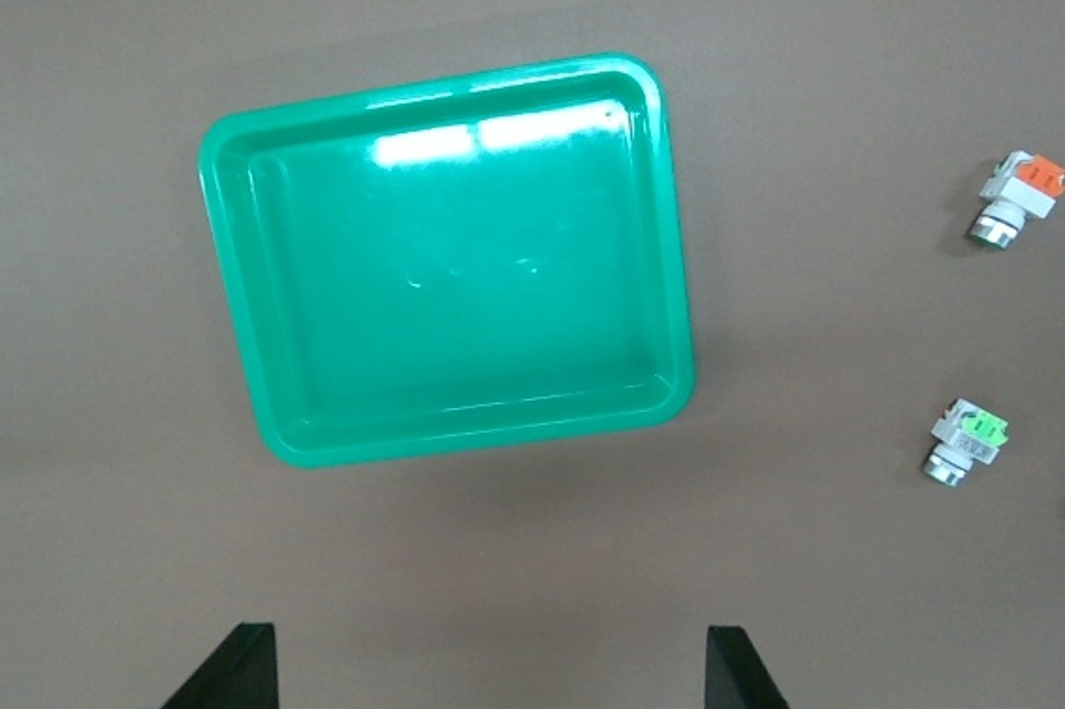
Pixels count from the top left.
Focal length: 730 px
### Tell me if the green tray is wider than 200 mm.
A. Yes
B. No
A.

